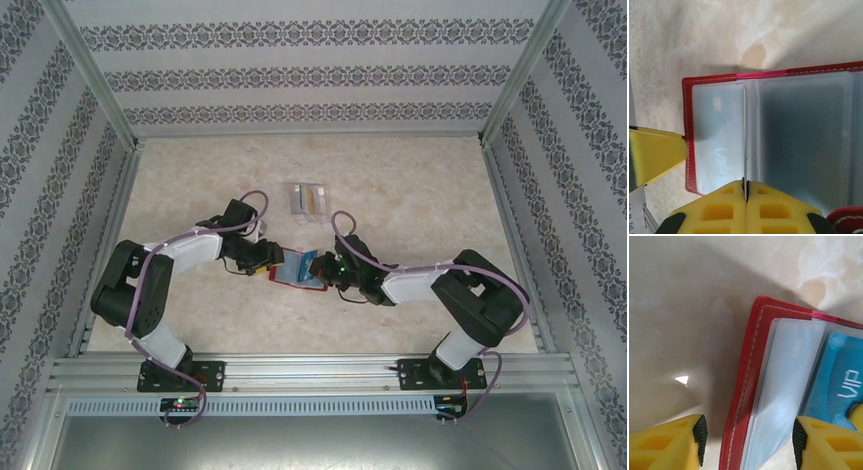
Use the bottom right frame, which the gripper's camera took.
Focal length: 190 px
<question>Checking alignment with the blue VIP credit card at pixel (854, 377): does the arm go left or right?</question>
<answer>right</answer>
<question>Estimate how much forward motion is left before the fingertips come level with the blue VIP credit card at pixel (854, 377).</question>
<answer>43 mm</answer>
